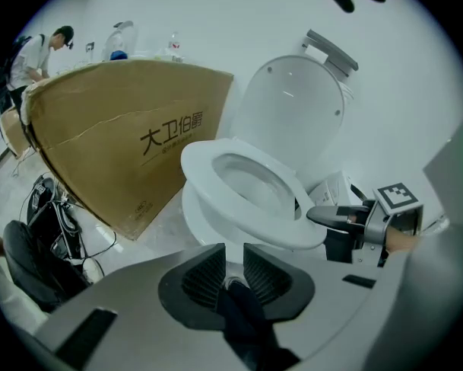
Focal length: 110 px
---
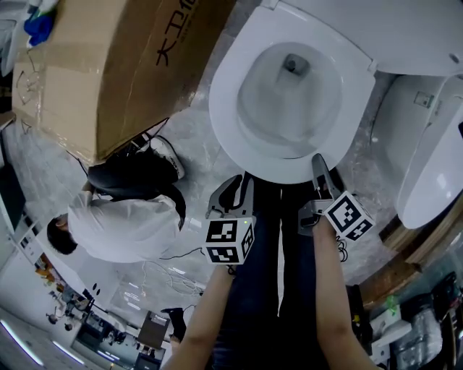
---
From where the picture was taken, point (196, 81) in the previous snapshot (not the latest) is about 32.8 centimetres away.
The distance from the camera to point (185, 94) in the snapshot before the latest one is 32.8 centimetres.
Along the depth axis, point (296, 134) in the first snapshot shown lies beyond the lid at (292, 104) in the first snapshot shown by 5.1 centimetres.
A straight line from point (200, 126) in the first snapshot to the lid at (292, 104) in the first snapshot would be 44.3 centimetres long.
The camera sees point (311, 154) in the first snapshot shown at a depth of 38.8 centimetres.
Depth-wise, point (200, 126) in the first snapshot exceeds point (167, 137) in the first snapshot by 18.3 centimetres.
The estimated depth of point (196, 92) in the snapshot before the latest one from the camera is 37.7 centimetres.
